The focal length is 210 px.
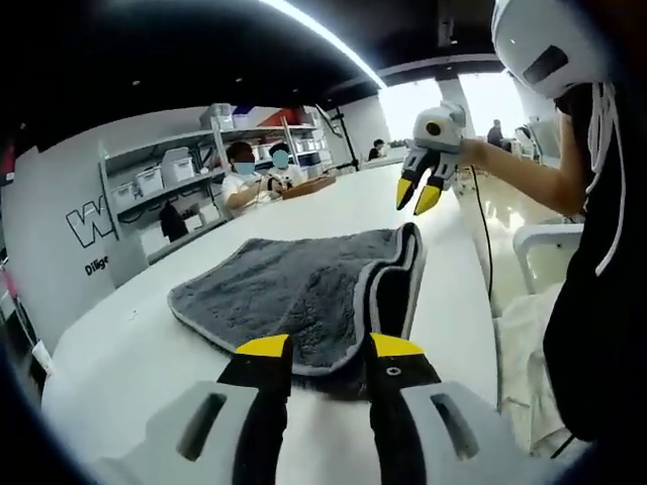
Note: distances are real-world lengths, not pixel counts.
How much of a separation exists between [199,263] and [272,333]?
1.573ft

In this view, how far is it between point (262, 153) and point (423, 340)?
3335 mm

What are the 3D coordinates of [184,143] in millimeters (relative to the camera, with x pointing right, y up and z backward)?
(-1779, 1222, -2022)

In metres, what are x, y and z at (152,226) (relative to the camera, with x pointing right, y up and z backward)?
(-1.883, 0.166, -1.728)

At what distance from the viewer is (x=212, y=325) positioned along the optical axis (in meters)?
0.197

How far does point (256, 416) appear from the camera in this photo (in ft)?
0.157

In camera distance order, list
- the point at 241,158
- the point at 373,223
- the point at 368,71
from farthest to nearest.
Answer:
1. the point at 368,71
2. the point at 241,158
3. the point at 373,223

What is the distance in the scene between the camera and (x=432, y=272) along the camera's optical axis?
8.60 inches

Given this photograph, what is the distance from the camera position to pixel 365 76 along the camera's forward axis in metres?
3.935

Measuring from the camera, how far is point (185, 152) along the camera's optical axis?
184.4 centimetres

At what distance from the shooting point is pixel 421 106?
451.1 cm

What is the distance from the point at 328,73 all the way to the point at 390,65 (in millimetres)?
1584

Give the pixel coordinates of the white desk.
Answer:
(131,345)

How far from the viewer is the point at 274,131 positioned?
11.199 feet

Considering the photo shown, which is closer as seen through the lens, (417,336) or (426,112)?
(417,336)

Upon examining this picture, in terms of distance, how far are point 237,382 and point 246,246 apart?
0.371 metres

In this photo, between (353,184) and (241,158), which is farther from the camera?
(241,158)

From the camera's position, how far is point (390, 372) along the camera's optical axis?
6.9 centimetres
